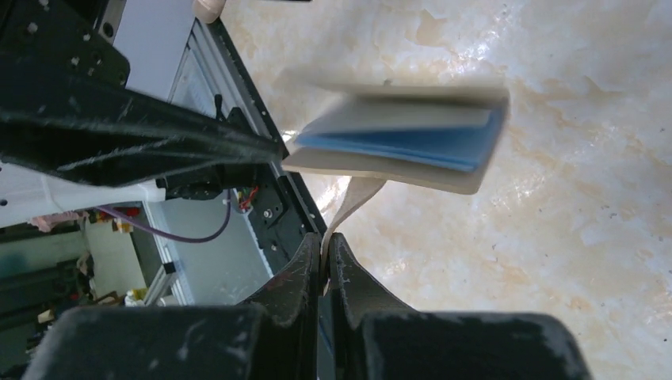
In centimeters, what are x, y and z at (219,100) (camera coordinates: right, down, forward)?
(-20.0, -15.9, 58.7)

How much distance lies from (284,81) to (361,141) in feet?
1.145

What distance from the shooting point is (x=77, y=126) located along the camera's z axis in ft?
0.313

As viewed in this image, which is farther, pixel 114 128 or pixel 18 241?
pixel 18 241

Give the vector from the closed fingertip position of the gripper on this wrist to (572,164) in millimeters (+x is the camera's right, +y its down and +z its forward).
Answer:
(178, -41, 101)

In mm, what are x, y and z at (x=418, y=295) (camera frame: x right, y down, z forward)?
(87, 109, 361)

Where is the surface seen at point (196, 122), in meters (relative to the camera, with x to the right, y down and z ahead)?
(-0.046, -0.023, 0.113)

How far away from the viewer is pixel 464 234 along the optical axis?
316mm

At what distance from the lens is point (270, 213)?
1.696 ft

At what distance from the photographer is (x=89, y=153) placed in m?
0.122

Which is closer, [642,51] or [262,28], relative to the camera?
[642,51]

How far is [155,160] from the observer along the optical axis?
139 millimetres

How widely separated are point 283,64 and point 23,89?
1.345 ft

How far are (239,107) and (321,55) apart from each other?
0.197 meters

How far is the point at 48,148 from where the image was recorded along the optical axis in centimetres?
11.7

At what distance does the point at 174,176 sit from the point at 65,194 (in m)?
0.111

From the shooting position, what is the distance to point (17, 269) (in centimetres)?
423.8

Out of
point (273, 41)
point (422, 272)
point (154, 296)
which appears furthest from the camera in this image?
point (154, 296)

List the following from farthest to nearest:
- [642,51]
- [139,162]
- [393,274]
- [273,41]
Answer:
[273,41] > [393,274] > [642,51] > [139,162]

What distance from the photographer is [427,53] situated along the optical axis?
319 mm

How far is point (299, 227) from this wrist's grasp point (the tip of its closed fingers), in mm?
342

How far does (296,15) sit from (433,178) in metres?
0.374

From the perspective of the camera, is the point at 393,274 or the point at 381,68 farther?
the point at 393,274

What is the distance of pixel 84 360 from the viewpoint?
0.098 ft

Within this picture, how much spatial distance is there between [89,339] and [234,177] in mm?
486

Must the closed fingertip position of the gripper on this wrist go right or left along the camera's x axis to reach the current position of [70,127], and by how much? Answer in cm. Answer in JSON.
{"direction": "left", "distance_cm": 7.0}

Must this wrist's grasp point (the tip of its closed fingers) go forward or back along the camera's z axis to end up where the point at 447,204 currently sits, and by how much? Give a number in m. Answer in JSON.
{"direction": "forward", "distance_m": 0.176}
